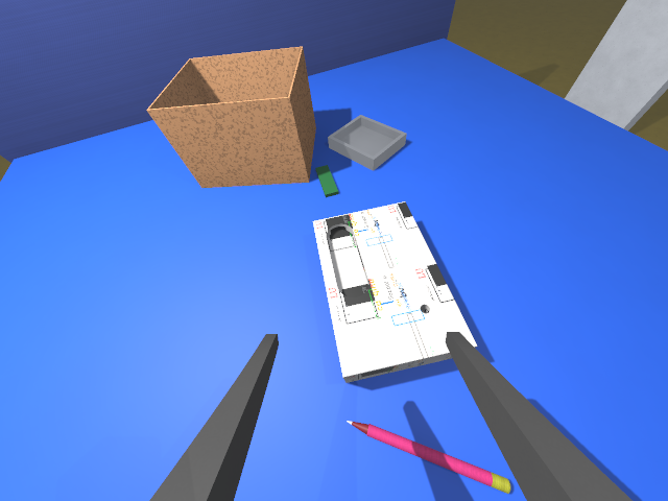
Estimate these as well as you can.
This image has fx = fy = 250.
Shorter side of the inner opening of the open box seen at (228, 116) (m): 0.162 m
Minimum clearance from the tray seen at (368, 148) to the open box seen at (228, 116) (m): 0.030 m
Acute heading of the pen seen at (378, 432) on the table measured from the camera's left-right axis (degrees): 19 degrees
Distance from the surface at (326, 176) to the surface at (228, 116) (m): 0.167 m
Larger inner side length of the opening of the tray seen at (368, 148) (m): 0.095 m
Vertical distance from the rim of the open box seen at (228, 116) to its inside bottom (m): 0.137 m
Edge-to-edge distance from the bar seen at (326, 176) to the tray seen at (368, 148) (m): 0.042 m
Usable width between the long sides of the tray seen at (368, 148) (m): 0.078 m
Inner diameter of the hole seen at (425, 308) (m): 0.009 m
